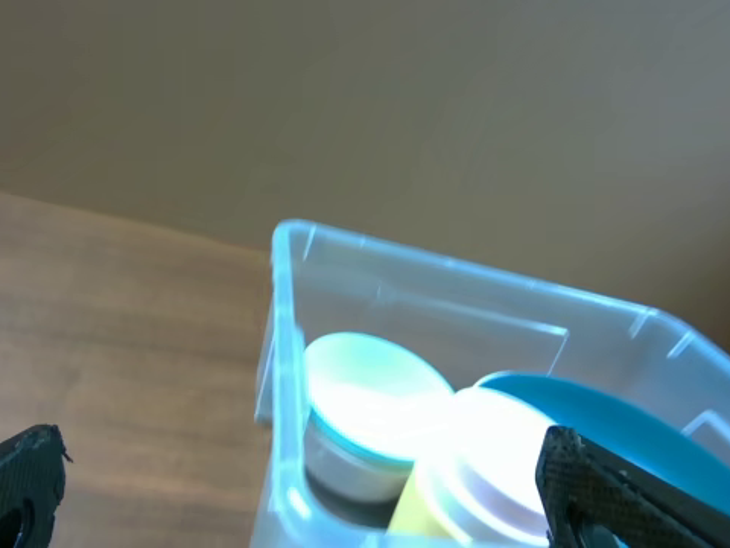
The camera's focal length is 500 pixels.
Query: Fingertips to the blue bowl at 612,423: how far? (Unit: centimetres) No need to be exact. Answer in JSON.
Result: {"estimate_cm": 41}
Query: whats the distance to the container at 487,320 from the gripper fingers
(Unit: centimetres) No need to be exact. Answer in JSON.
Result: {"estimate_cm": 38}
